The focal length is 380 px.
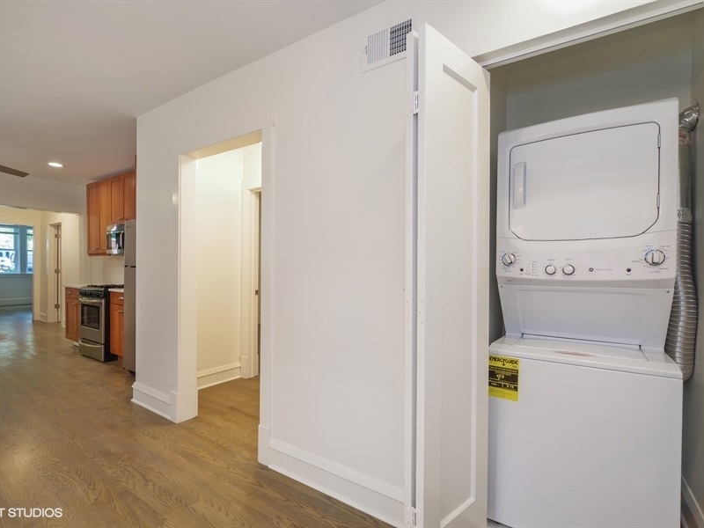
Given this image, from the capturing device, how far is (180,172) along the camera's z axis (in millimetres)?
2991

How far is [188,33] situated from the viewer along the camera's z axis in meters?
2.14

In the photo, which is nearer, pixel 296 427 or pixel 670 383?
pixel 670 383

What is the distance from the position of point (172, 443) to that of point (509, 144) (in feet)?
9.36

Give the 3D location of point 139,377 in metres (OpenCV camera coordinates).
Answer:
(-1.91, 1.02, 3.43)

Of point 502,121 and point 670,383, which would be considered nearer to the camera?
point 670,383

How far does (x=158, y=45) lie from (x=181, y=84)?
20.3 inches

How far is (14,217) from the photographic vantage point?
26.6 feet

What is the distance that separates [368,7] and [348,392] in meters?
1.96

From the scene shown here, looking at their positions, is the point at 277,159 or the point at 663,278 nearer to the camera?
the point at 663,278

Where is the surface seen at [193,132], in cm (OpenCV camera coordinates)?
(-120, -99, 288)

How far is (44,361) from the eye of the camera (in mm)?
4781

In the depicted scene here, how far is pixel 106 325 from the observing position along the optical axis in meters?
4.87

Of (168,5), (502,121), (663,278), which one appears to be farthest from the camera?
(502,121)

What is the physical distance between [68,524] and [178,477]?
0.53m

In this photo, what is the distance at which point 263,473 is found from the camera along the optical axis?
7.48 ft

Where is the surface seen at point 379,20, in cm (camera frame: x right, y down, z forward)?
(14, -121, 189)

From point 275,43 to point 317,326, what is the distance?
5.44ft

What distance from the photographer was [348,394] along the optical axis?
2.00 meters

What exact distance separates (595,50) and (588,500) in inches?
91.6

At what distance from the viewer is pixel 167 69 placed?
255cm

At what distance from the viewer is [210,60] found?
2.44 m

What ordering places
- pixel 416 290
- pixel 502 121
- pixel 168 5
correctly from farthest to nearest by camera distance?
pixel 502 121, pixel 168 5, pixel 416 290
